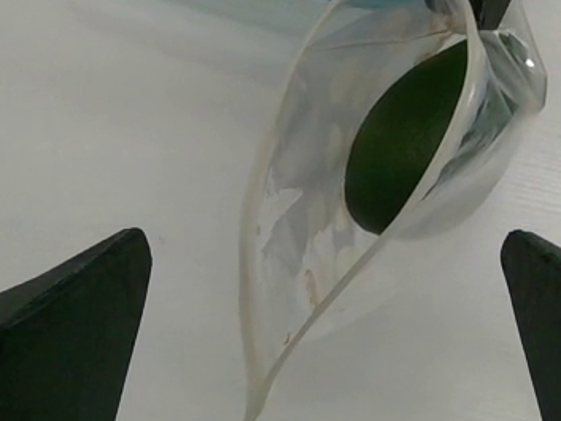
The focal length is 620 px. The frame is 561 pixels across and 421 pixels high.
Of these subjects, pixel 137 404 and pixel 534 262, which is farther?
pixel 137 404

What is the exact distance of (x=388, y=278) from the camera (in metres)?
0.42

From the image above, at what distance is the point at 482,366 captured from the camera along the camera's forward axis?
0.40 meters

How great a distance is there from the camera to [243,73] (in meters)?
0.47

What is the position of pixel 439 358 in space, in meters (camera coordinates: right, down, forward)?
(0.106, 0.098, 0.409)

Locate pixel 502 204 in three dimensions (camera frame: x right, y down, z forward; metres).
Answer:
(0.148, -0.004, 0.400)

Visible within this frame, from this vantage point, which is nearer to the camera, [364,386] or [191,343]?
[364,386]

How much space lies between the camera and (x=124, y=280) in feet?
0.45

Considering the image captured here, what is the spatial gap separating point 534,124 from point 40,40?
0.40 metres

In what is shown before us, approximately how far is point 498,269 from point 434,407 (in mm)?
100

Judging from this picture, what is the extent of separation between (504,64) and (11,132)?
1.532ft

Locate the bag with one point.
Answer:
(297,243)

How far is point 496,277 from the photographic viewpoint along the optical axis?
1.309 ft

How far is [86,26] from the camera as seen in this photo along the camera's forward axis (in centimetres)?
51.3

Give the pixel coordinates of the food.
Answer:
(404, 140)

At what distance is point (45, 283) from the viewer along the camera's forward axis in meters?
0.11

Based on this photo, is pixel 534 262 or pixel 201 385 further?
pixel 201 385

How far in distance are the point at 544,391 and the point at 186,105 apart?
1.301ft

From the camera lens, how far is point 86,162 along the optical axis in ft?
1.66
